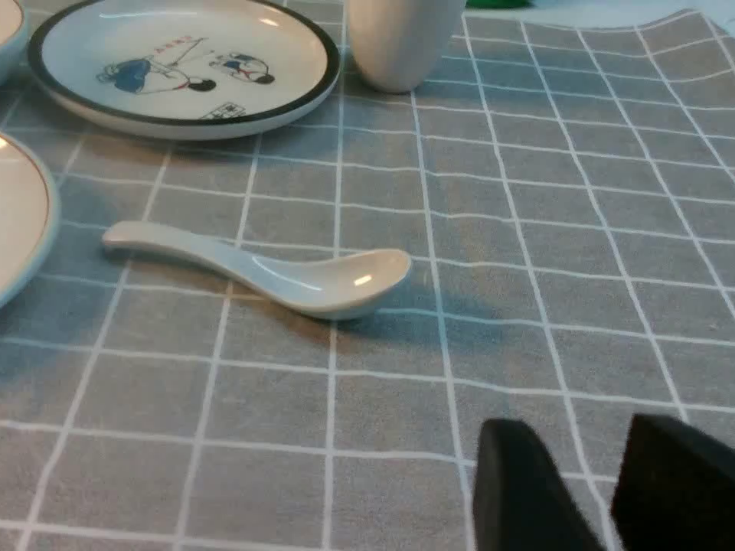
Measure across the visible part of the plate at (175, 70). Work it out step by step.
True size ≈ 17.9 cm
Edges: (33, 70), (338, 70)
Size in the image = 338 − 33 = 305 px
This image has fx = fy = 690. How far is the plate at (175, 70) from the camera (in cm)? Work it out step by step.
Distance from the camera = focal length × true size ÷ size in the image = 690 × 17.9 ÷ 305 = 40.5 cm
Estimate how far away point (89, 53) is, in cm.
43.9
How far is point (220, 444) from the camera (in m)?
0.25
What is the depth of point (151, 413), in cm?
26.0
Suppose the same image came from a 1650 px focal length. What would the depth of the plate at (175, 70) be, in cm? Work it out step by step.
Distance from the camera = focal length × true size ÷ size in the image = 1650 × 17.9 ÷ 305 = 96.8 cm
